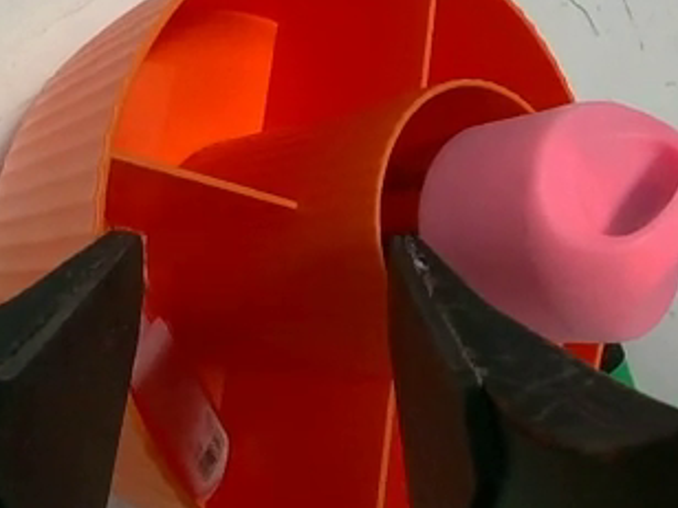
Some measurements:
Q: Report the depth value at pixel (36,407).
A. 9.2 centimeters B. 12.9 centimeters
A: A
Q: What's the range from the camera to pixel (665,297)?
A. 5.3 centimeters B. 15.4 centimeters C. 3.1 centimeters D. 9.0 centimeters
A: B
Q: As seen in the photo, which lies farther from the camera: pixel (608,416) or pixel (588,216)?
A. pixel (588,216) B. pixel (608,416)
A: A
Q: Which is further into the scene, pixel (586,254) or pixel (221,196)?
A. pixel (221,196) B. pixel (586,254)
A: A
